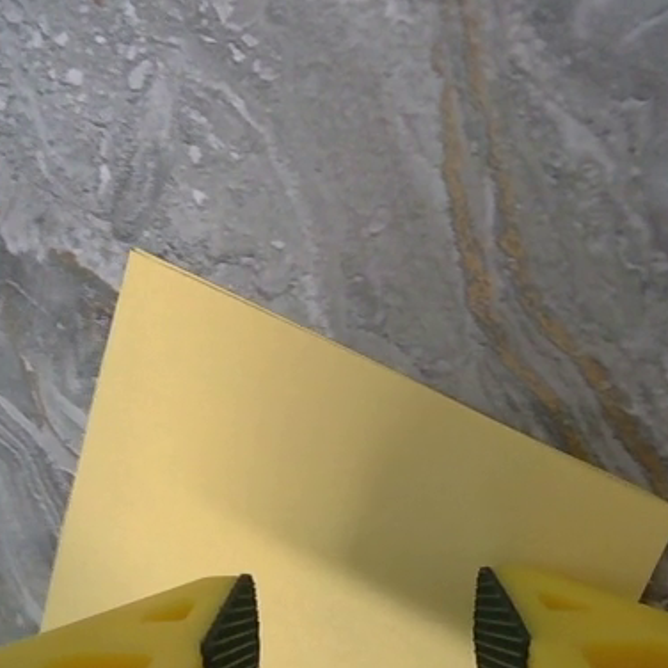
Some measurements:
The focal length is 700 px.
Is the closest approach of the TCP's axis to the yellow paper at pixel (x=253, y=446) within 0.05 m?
Yes
